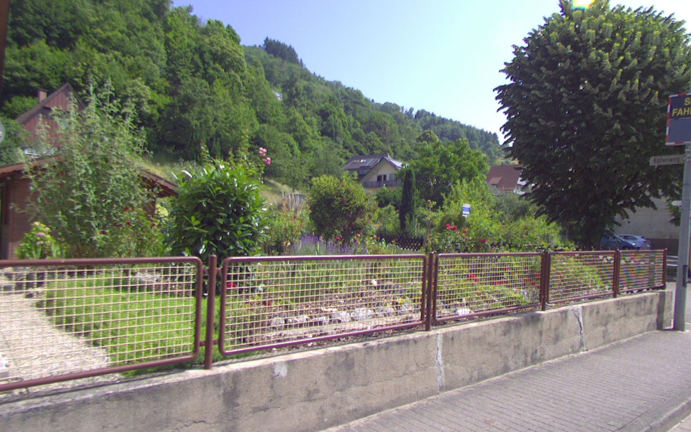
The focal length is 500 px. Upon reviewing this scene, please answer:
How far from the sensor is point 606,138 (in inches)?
740

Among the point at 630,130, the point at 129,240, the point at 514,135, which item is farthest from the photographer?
the point at 514,135

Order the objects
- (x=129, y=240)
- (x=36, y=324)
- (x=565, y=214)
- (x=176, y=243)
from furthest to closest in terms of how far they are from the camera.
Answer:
(x=565, y=214) → (x=129, y=240) → (x=176, y=243) → (x=36, y=324)

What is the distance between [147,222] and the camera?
6671 mm

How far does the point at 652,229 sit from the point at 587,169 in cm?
3010

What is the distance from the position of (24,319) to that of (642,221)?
48.5 m

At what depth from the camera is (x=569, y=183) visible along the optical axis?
64.7ft

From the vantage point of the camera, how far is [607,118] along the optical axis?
658 inches

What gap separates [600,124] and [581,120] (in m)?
0.61

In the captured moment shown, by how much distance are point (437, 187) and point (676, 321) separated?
4933 centimetres

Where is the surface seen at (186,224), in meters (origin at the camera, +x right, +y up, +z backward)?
(-1.84, -0.10, -5.78)

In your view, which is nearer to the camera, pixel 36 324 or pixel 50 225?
pixel 36 324

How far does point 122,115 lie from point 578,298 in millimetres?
7342

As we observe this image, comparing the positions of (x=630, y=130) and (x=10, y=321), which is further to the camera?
(x=630, y=130)

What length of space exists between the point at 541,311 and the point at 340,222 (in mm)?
7465

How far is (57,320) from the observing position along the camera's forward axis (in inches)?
185

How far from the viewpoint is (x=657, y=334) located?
7242mm

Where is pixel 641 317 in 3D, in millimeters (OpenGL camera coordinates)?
(4425, -1465, -7320)

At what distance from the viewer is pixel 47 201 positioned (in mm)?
7545

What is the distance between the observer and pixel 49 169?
293 inches

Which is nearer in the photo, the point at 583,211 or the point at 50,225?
the point at 50,225

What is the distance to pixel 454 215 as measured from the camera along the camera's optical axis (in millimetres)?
25845

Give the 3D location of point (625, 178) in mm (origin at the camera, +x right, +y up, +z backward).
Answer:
(9864, 1264, -17512)
